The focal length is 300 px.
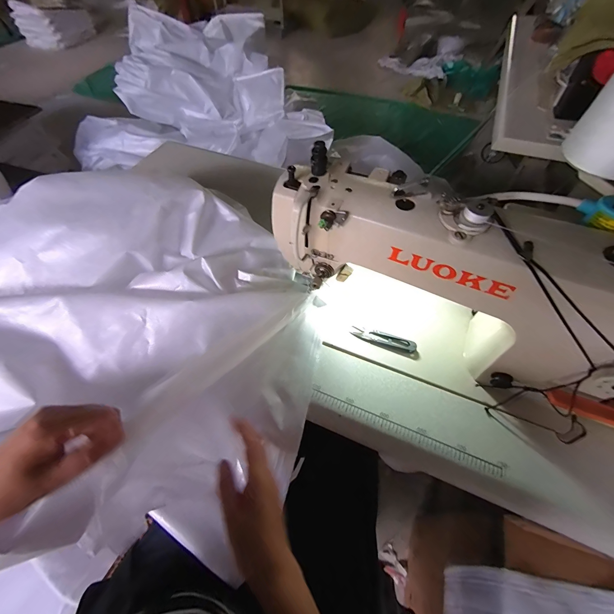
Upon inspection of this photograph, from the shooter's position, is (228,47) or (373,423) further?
(228,47)

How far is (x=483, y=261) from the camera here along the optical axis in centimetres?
29.3

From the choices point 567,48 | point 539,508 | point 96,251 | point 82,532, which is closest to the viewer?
point 82,532

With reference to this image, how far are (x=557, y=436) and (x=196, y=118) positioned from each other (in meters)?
1.820

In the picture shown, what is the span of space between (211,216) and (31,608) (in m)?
0.775

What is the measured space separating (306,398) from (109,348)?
287 mm

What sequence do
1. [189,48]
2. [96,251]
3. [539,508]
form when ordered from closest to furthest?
[539,508] → [96,251] → [189,48]

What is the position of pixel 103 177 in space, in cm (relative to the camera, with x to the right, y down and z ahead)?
(-32.6, -20.7, 47.8)

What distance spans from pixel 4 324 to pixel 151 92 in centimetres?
145.8

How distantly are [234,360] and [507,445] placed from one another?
0.377 metres

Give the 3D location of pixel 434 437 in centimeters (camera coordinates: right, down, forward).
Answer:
(17.0, 17.3, 39.8)

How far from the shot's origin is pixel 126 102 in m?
1.415

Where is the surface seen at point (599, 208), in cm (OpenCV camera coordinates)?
(30.9, -10.3, 31.5)

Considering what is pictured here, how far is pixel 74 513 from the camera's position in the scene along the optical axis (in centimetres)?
25.9

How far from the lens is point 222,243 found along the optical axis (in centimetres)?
49.7

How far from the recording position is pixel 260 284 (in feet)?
1.606

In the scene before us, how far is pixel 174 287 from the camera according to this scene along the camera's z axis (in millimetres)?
445

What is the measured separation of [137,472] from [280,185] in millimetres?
336

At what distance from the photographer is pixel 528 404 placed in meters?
0.431

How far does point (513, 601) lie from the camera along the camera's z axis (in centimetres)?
46.8

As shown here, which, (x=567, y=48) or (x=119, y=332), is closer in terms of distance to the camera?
(x=119, y=332)

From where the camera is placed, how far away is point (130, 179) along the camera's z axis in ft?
1.568

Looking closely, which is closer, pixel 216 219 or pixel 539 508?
pixel 539 508
